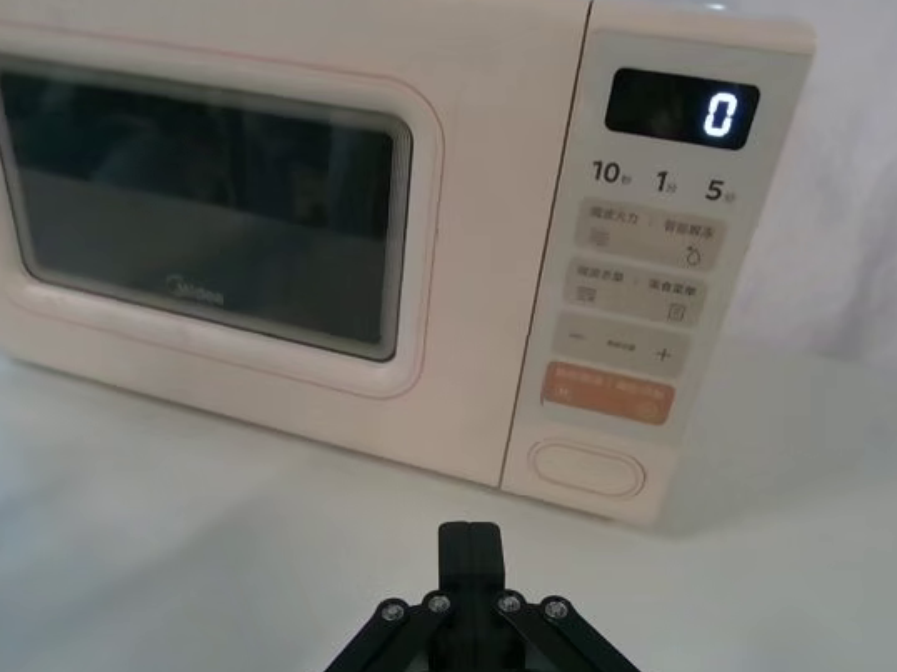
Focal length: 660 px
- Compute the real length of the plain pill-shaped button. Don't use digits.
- two inches
